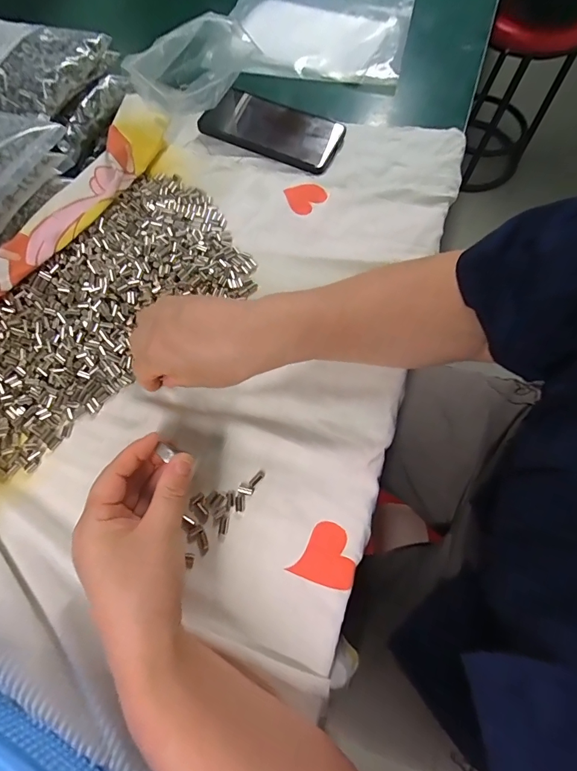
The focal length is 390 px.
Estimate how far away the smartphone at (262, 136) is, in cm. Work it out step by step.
Edge pixels: (205, 111), (335, 154)
Actual span parallel to the image plane: about 16.2 cm
Span in the image = sqrt((335 - 205)^2 + (154 - 111)^2) = 137 px
Depth = focal length * actual span / span in the image = 390 * 16.2 / 137 = 46.1 cm
